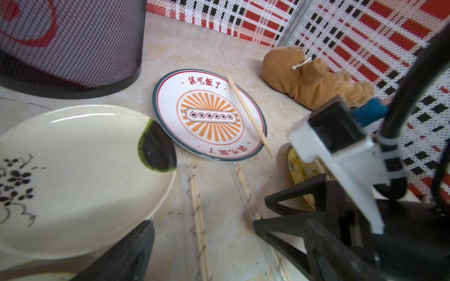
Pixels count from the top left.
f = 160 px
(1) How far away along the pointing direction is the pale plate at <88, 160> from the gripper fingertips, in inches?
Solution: 3.0 inches
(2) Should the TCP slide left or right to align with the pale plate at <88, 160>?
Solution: Left
